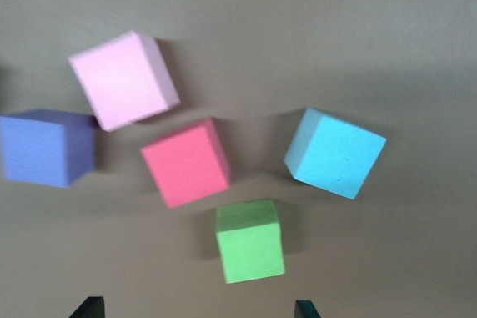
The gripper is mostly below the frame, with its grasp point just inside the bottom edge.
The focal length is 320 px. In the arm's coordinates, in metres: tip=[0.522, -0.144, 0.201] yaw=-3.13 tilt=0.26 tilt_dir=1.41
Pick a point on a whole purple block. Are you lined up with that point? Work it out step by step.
Whole purple block: pixel (44, 146)
Spot straight below the gripper: (218, 187)
Error right in the image ≈ -0.151 m
Error up in the image ≈ 0.060 m
Image right, in the arm's axes = (cos(yaw), sin(yaw)) = (cos(-3.13), sin(-3.13)) = (-1.000, -0.012)
Image up, in the arm's axes = (-sin(yaw), cos(yaw)) = (0.012, -1.000)
Move = error right × image right + error up × image up = -0.151 × (-1.000, -0.012) + 0.060 × (0.012, -1.000) = (0.152, -0.058) m
New position = tip + move = (0.522, -0.144) + (0.152, -0.058) = (0.674, -0.202) m
Distance to move = √(0.152² + (-0.058)²) = 0.163 m
Lined up (within 0.02 m)? 0.163 ≥ 0.02, so no
